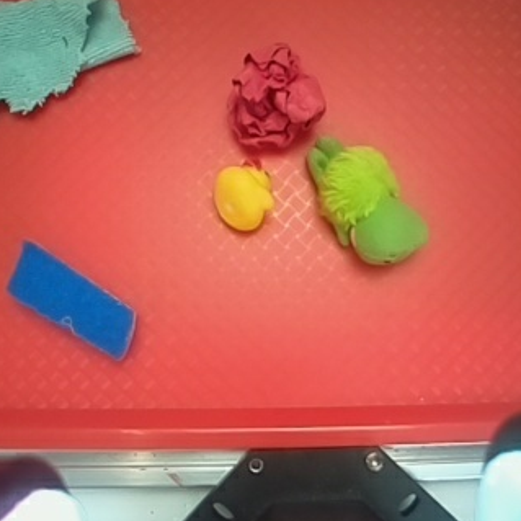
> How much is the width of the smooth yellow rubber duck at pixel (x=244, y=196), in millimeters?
About 30 mm, judging by the image.
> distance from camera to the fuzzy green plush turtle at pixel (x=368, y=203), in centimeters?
The depth is 26.2 cm.
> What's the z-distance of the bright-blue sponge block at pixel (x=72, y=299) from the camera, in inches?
Approximately 10.4 in.
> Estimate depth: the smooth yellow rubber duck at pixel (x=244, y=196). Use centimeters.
Depth: 26.8 cm.
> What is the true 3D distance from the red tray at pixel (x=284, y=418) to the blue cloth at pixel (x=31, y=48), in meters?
0.239 m
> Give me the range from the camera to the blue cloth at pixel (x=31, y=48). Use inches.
Somewhere near 11.0 in.
